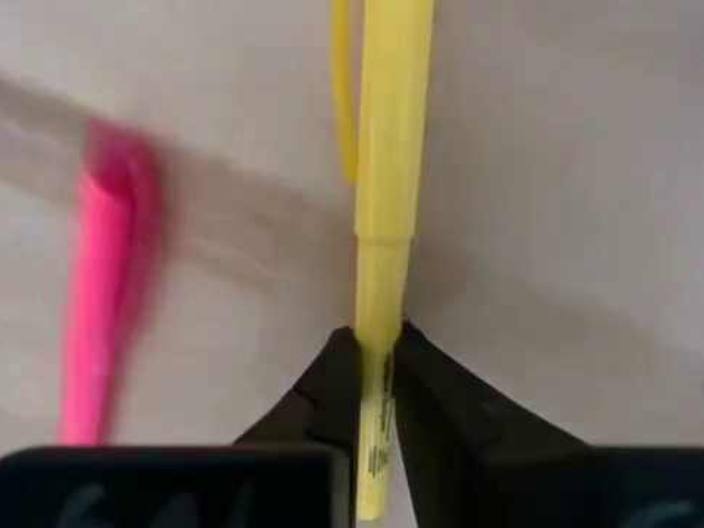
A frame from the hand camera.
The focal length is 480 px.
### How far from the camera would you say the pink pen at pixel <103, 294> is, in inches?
4.0 in

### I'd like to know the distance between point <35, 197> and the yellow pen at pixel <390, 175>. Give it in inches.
3.2 in

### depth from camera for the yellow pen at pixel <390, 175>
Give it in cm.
8.6 cm

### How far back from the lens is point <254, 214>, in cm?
9.9 cm

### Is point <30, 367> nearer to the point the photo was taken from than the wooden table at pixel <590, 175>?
nope

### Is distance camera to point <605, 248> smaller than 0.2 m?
yep

